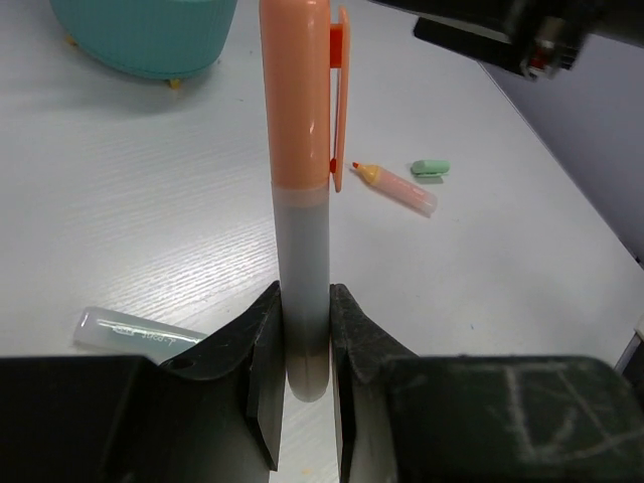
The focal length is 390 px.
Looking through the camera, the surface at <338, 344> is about 8.7 centimeters away.
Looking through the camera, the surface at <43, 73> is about 31.4 centimeters away.
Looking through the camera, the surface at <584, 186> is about 65.4 centimeters away.
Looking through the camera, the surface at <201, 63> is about 35.5 centimeters away.
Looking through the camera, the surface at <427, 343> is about 35.4 centimeters away.
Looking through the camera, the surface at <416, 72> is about 55.6 centimeters away.
